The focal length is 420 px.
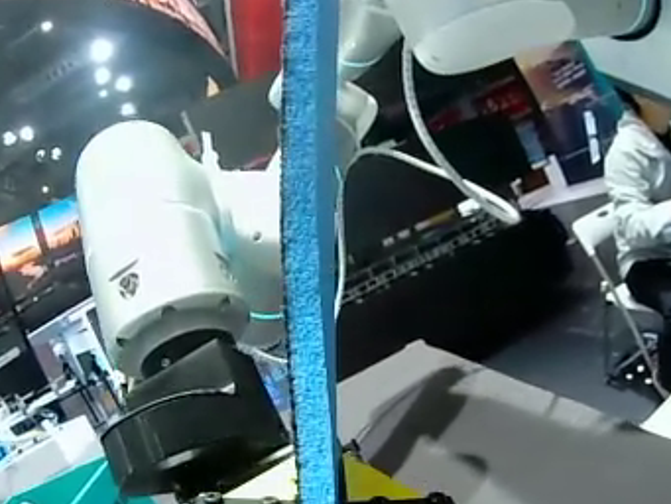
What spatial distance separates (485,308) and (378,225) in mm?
837

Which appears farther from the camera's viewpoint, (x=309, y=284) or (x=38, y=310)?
(x=38, y=310)

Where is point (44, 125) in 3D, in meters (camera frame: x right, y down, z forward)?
(-3.750, -1.784, 4.280)

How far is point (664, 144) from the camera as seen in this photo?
1.012m

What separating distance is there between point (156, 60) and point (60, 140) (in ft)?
5.719

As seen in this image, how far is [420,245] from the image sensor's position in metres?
2.532

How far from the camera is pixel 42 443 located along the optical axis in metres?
3.183

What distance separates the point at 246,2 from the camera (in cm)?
390.0

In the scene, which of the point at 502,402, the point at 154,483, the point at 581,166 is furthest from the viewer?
the point at 581,166

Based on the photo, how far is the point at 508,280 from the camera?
2.495 meters

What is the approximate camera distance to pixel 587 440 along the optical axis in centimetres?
33.4

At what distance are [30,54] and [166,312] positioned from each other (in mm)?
5052

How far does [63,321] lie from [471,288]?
4.944 meters

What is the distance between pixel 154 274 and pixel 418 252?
7.767 ft

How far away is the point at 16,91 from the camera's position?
141.16 inches

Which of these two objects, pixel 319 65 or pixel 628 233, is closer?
pixel 319 65

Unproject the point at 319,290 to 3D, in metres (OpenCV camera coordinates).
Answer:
(-0.002, 0.006, 0.065)

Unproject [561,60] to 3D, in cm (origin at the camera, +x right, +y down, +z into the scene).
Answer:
(234.3, -211.6, 361.5)

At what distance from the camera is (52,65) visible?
3641mm

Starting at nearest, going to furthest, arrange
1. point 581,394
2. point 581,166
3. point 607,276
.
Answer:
point 607,276, point 581,394, point 581,166

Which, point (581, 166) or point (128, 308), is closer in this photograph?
point (128, 308)

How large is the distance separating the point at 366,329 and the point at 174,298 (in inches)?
86.06

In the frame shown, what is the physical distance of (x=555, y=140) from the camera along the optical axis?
4.012 metres
